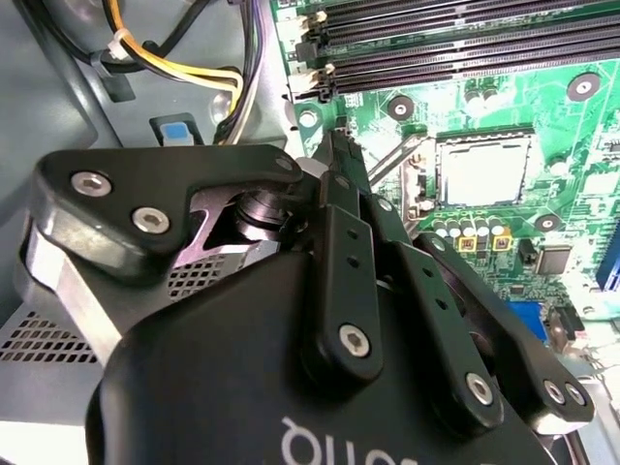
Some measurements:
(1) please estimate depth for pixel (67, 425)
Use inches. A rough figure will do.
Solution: 4 in
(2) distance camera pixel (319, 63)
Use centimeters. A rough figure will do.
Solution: 16 cm
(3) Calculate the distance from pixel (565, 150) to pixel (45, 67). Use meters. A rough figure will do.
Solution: 0.25 m
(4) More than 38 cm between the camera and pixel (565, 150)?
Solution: no
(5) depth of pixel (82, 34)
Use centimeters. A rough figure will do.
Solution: 18 cm
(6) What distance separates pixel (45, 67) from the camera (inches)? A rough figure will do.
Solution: 7 in
